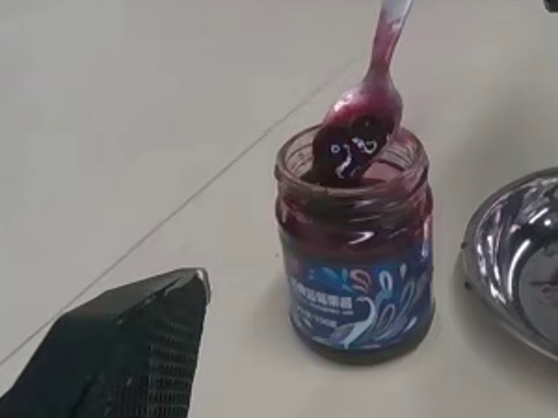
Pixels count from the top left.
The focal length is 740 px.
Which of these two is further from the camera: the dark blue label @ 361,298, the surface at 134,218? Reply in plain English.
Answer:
Of the dark blue label @ 361,298 and the surface at 134,218, the camera is farther from the surface at 134,218.
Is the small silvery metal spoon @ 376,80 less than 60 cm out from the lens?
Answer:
yes
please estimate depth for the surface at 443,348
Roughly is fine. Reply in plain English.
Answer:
The surface at 443,348 appears at a camera distance of 28 cm.
